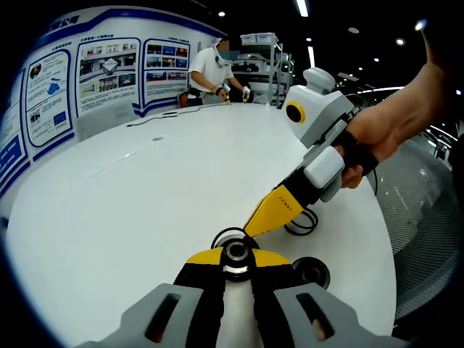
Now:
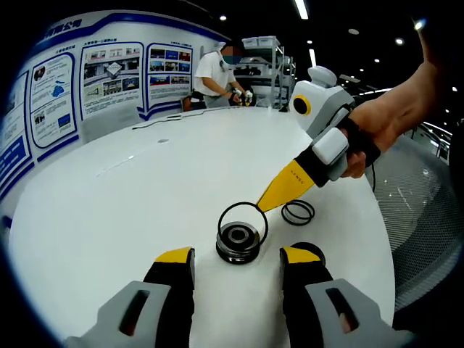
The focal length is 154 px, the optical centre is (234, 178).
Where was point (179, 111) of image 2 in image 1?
[176, 107]
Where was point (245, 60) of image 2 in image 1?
[243, 56]
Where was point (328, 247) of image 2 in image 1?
[328, 258]
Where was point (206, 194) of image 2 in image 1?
[203, 201]
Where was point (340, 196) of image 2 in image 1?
[339, 203]
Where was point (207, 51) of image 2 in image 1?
[204, 47]
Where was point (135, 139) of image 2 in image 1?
[130, 137]
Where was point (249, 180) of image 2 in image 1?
[248, 184]
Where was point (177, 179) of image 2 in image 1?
[172, 183]
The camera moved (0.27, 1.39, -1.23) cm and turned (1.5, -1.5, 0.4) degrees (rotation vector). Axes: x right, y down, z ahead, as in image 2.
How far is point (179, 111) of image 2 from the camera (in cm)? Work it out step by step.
In image 1: (176, 107)
Lens distortion: too large to triangulate
Depth: about 245.9 cm
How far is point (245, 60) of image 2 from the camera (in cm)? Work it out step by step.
In image 1: (243, 56)
Lens distortion: too large to triangulate
Depth: about 248.9 cm
